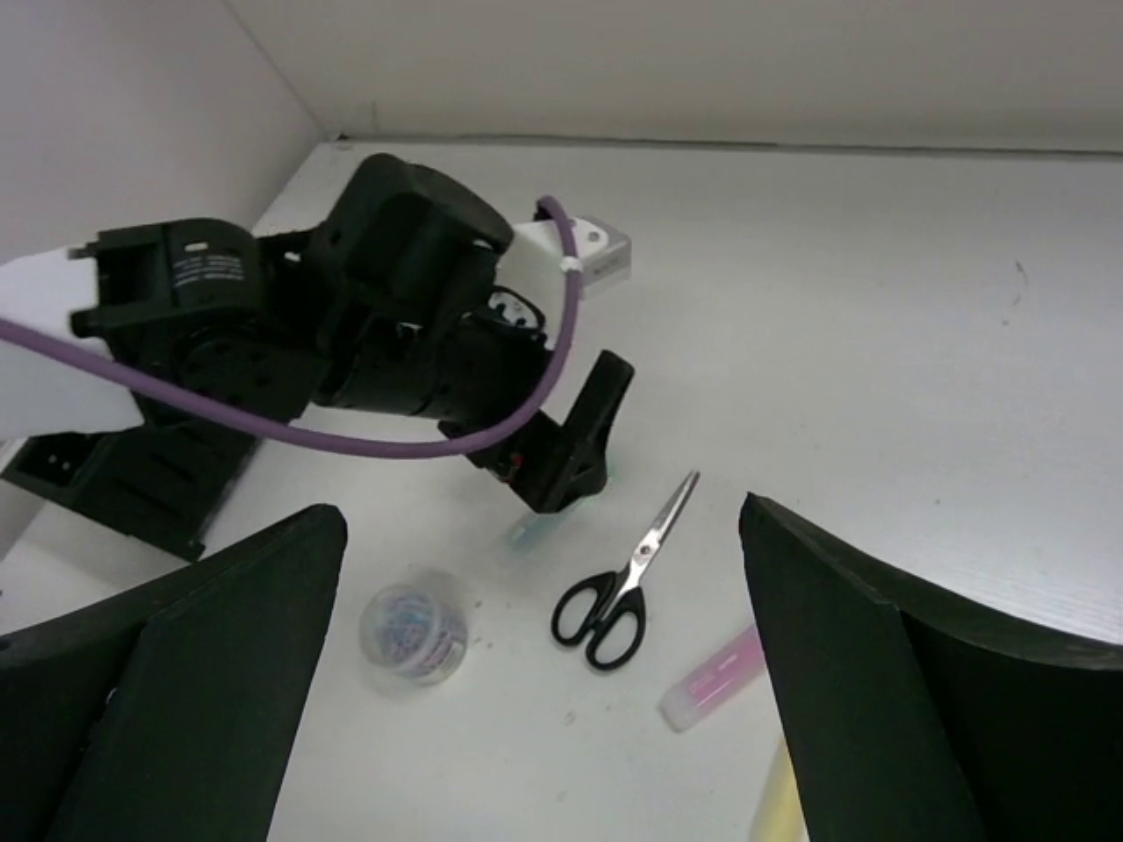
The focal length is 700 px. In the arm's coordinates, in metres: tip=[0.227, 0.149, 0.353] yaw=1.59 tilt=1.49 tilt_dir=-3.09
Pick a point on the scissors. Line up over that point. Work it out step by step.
Scissors: at (618, 592)
Spot straight below the gripper: (731, 766)
Gap right in the picture ≈ -0.061 m
Gap up in the picture ≈ 0.112 m
Picture right, in the arm's axes = (cos(yaw), sin(yaw)) = (cos(1.59), sin(1.59)) = (-0.019, 1.000)
Picture up, in the arm's axes = (-sin(yaw), cos(yaw)) = (-1.000, -0.019)
Move = gap right · picture right + gap up · picture up = -0.061 · (-0.019, 1.000) + 0.112 · (-1.000, -0.019) = (-0.111, -0.063) m
Goal = tip + move = (0.227, 0.149) + (-0.111, -0.063) = (0.116, 0.086) m
Length of the move = √((-0.111)² + (-0.063)²) = 0.128 m
Lined up before the move (within 0.02 m)? 0.128 ≥ 0.02, so no
